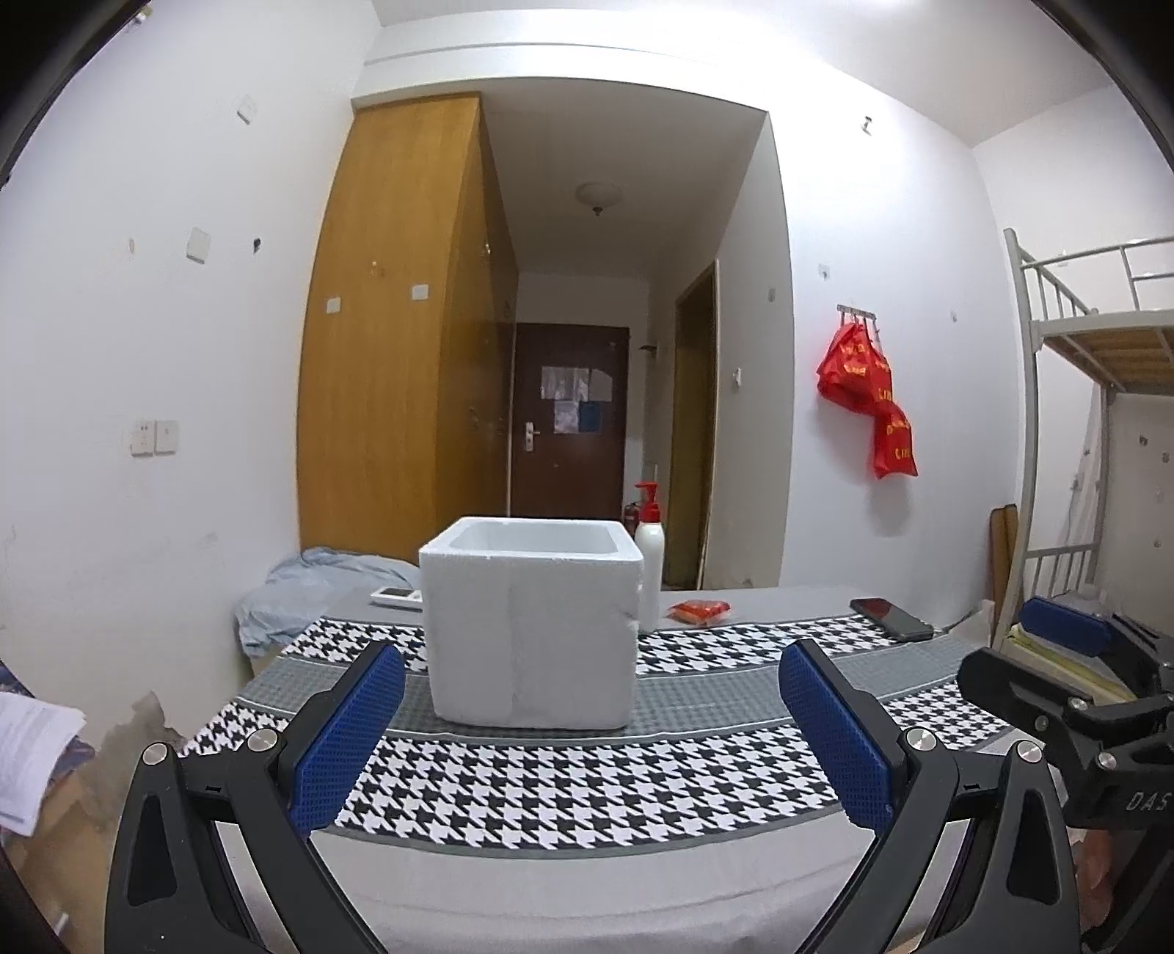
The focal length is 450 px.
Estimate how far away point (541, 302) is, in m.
3.859
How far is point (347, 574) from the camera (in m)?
1.392
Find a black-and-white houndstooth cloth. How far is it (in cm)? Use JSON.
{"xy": [332, 641], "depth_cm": 49.2}
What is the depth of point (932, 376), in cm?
150.8
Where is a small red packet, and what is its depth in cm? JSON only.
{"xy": [695, 610], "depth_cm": 62.2}
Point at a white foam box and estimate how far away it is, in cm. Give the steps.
Pixel: (527, 604)
Opposite edges: (424, 619), (636, 626)
Span in pixels = sqrt((636 - 424)^2 + (626 - 619)^2) = 212 px
True span ≈ 17.3 cm
Depth = focal length * true span / span in pixels = 450 * 17.3 / 212 = 36.7 cm
